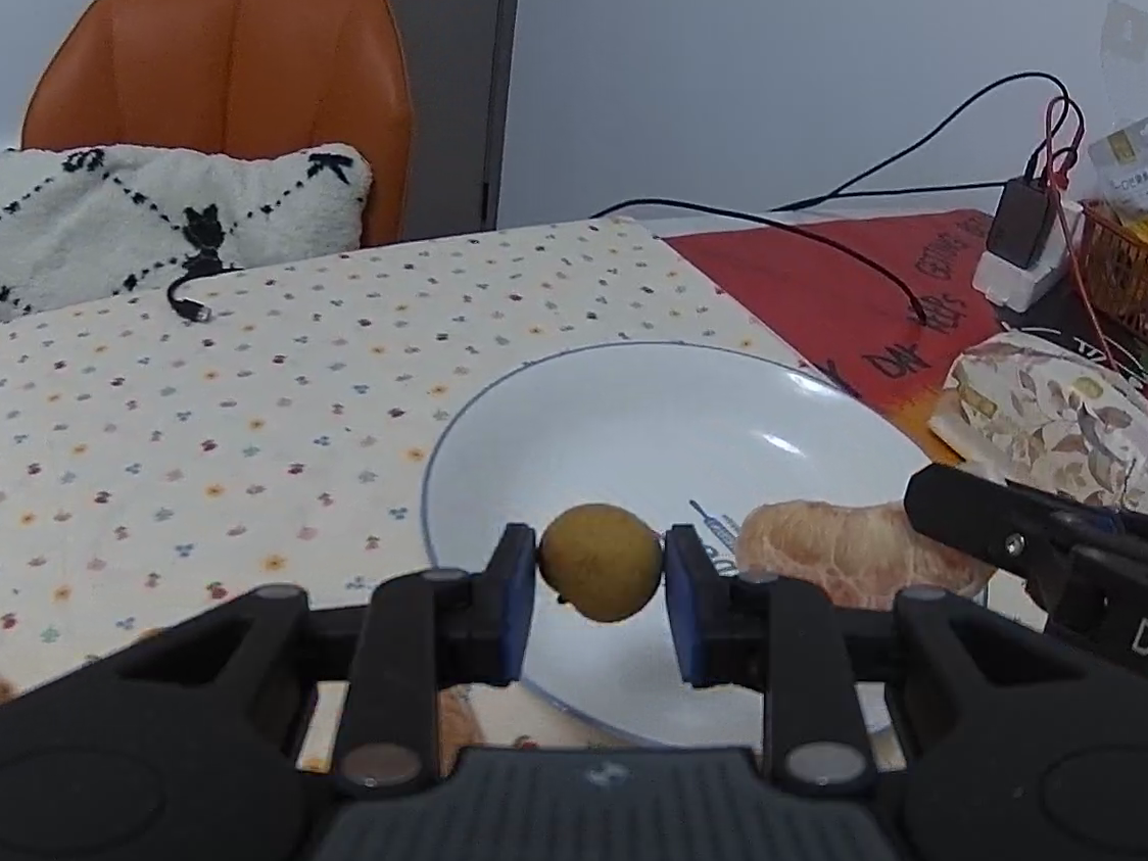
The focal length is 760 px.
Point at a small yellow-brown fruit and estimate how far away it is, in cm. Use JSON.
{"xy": [599, 562], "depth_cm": 14.9}
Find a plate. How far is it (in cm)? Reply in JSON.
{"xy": [614, 417], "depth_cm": 33.6}
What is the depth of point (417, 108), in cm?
169.5
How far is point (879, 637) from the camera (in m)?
0.09
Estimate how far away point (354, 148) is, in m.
0.76
